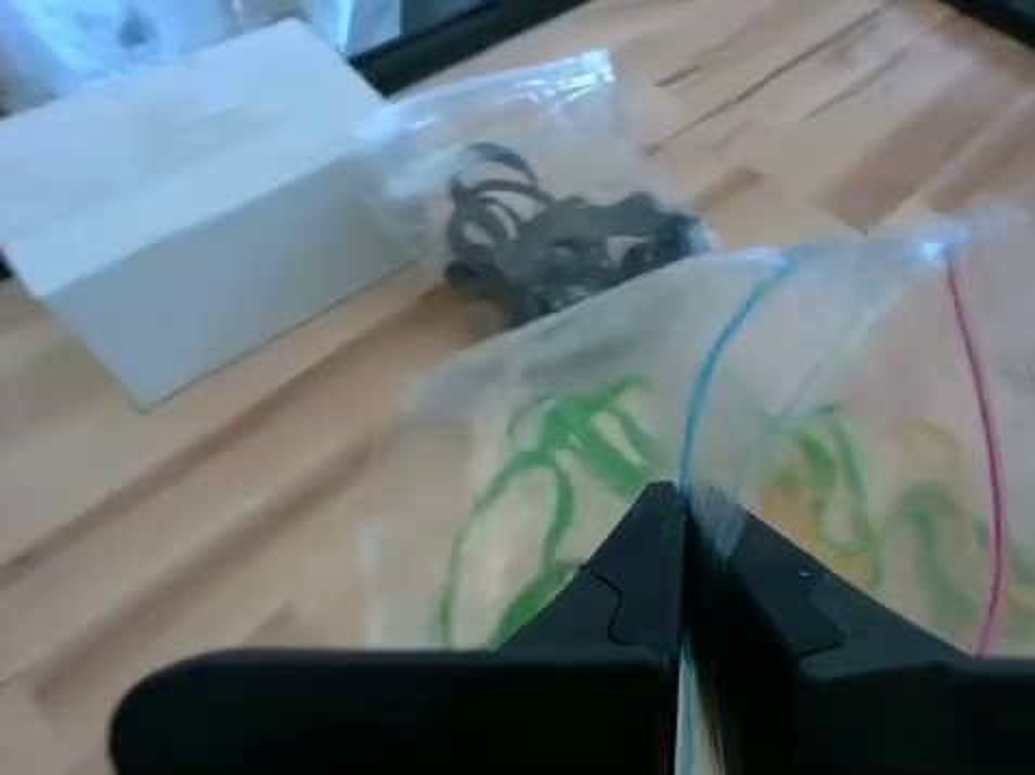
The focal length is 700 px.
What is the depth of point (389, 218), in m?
0.307
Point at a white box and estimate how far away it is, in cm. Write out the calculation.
Pixel: (168, 192)
Endpoints: (24, 286), (377, 95)
Size in pixels = √((377 − 24)² + (286 − 95)²) = 401 px
Physical size ≈ 15.5 cm
Distance from the camera = focal length × physical size ÷ size in pixels = 700 × 15.5 ÷ 401 = 27.1 cm
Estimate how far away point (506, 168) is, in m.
0.331
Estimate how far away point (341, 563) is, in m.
0.282
